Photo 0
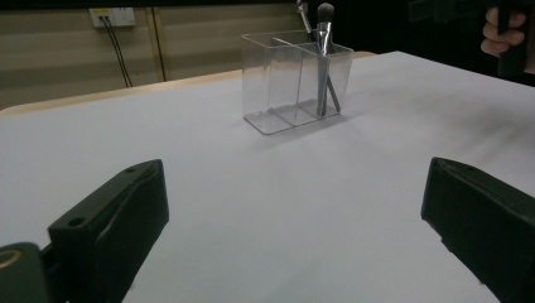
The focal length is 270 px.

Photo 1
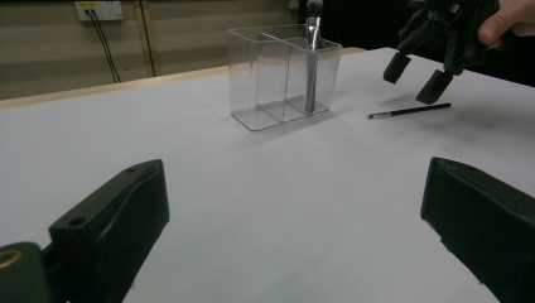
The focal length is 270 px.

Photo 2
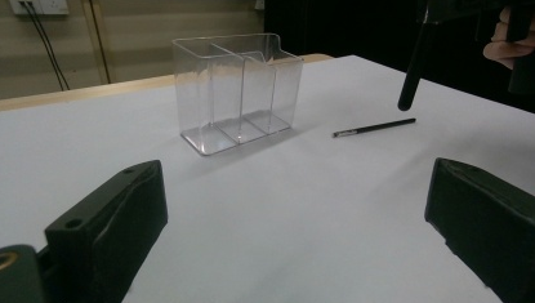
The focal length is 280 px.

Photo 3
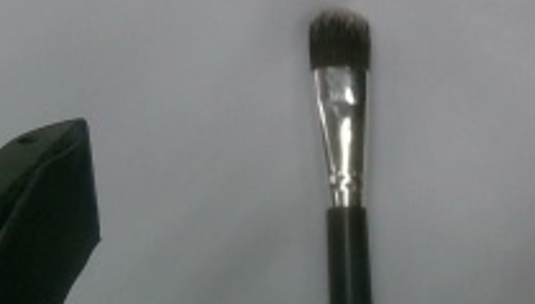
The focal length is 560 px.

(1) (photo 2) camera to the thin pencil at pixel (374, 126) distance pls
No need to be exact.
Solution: 14 inches.
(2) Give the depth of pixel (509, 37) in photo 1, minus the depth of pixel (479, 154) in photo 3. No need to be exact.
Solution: 5 inches.
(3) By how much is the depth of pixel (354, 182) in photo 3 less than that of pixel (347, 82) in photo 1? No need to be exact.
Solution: 12 inches.
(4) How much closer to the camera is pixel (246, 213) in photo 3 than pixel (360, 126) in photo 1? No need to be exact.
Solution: 7 inches.
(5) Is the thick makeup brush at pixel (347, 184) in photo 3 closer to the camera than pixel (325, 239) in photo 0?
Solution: Yes.
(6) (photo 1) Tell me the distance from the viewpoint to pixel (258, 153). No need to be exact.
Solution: 11 inches.
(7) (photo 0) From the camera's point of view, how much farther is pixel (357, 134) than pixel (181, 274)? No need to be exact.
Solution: 6 inches.
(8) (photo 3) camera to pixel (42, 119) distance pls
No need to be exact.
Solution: 7 inches.
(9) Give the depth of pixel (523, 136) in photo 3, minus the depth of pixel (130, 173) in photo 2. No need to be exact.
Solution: 4 inches.
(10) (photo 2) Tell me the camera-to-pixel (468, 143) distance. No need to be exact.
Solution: 14 inches.
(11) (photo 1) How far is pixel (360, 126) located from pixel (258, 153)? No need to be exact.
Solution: 6 inches.
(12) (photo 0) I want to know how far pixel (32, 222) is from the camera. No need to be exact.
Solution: 8 inches.
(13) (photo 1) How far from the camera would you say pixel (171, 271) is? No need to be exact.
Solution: 7 inches.
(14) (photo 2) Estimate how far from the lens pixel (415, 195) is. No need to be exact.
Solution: 10 inches.
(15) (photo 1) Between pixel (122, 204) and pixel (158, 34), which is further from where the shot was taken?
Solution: Pixel (158, 34).
